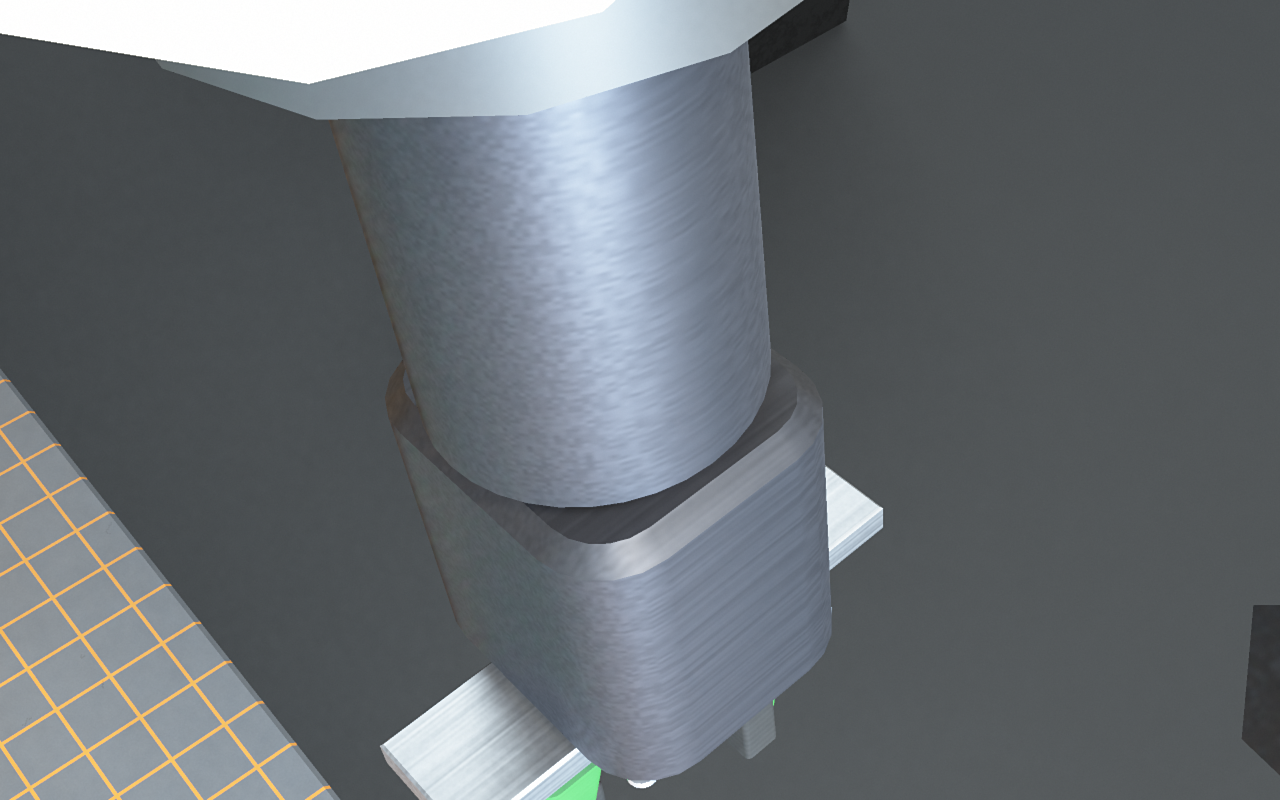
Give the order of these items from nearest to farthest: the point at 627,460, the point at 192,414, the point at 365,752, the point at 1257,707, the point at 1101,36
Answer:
the point at 1257,707 < the point at 627,460 < the point at 365,752 < the point at 192,414 < the point at 1101,36

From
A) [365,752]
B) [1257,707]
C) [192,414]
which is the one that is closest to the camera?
[1257,707]

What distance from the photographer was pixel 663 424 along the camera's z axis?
0.19 meters

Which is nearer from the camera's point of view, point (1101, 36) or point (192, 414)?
point (192, 414)

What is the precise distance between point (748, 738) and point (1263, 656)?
16.7 centimetres

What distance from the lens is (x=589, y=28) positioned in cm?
13.3

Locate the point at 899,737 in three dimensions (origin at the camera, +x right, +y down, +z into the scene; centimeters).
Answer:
(24.8, 32.2, 157.6)

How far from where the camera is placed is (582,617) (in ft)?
0.68

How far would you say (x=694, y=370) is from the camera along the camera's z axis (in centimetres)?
19.1

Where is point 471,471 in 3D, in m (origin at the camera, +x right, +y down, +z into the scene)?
(-0.021, 0.009, 0.204)

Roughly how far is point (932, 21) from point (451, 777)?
7.010ft

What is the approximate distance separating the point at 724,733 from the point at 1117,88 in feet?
6.86

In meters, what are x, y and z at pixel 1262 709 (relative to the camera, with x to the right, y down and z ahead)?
(0.053, 0.026, 0.139)

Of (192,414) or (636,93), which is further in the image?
(192,414)

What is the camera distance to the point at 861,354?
187.7 cm

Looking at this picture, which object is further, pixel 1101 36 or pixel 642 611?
pixel 1101 36

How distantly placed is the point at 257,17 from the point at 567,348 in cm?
7.3

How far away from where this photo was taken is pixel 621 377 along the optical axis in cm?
18.6

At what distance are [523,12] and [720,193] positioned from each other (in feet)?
0.24

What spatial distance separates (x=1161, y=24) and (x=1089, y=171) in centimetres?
33.3

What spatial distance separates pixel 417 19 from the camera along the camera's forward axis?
0.11 meters

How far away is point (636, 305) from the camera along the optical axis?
7.05 inches

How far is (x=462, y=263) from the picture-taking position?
0.17m
